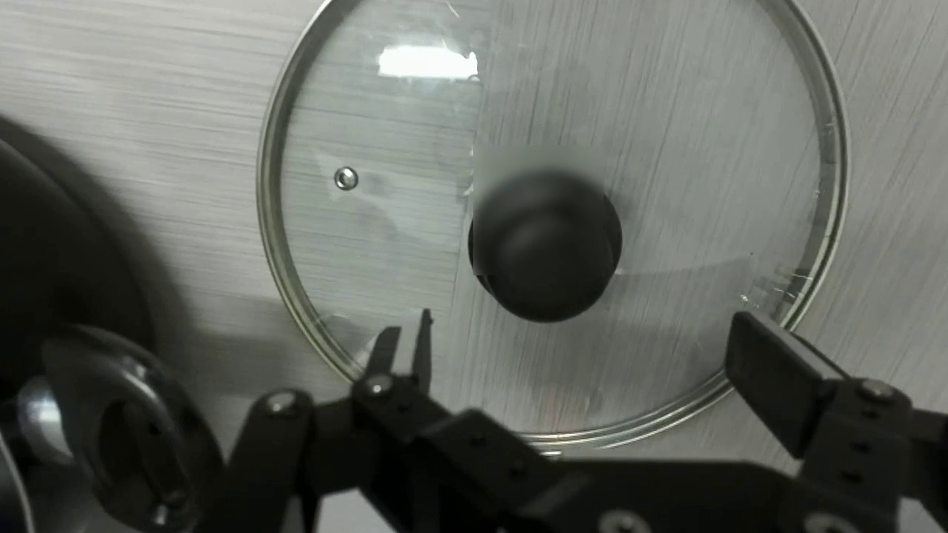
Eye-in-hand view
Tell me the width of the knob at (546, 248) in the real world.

Looks like 0.064 m.

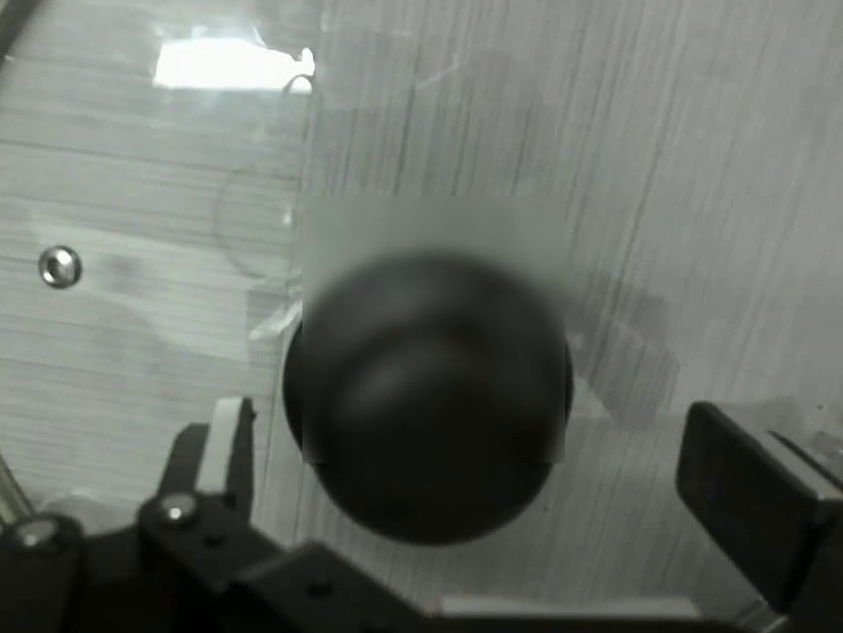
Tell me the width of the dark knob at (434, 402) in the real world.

Looks like 0.062 m.

